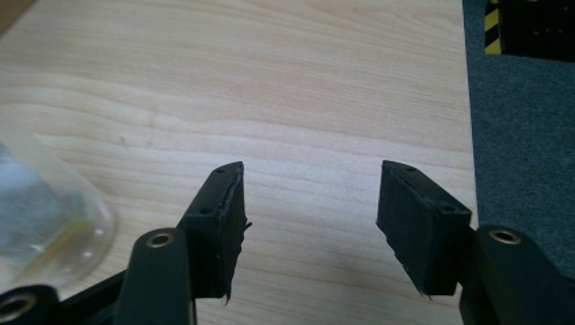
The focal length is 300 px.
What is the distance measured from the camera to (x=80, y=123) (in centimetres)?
16.8

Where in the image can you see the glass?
[48, 224]

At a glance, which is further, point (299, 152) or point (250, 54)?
point (250, 54)

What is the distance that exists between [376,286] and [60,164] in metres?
0.17

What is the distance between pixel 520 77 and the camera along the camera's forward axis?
102.6 cm

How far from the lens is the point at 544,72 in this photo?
1031mm

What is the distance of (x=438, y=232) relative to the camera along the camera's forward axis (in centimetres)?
7.0

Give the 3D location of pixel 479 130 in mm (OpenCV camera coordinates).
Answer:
(615, -101, 937)

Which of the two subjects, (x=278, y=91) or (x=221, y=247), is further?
(x=278, y=91)

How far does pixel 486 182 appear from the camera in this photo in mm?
856

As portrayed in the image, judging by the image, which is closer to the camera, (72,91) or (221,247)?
(221,247)

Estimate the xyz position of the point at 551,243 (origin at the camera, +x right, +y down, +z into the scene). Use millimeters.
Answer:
(697, 214, 773)

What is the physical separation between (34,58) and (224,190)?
0.666 feet

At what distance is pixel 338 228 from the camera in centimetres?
13.4

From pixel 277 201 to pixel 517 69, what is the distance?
1.27 meters

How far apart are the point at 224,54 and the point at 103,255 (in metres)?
0.13

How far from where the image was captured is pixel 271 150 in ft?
0.51

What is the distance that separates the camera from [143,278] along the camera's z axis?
0.179ft
